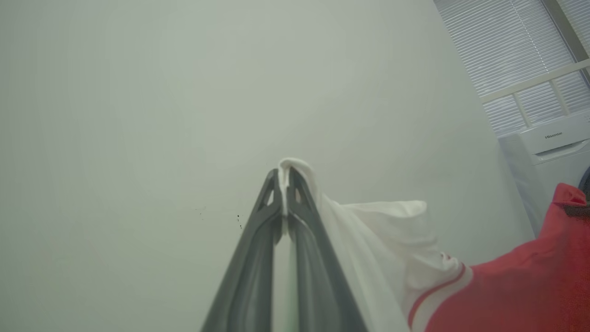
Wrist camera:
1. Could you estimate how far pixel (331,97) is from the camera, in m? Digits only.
0.741
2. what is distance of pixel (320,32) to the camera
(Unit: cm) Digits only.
78.6
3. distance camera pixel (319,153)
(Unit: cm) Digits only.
67.4
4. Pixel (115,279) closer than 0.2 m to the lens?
Nope.
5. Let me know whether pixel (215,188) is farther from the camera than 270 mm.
Yep.
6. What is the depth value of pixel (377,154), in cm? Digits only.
73.0
